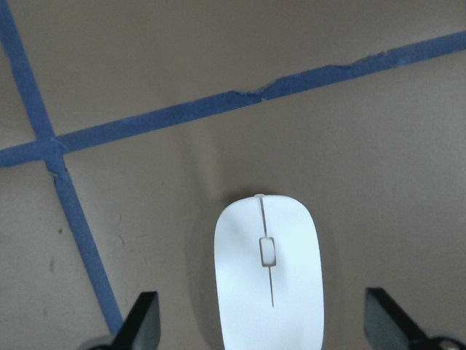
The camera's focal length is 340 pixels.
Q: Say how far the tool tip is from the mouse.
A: My estimate: 2.8cm.
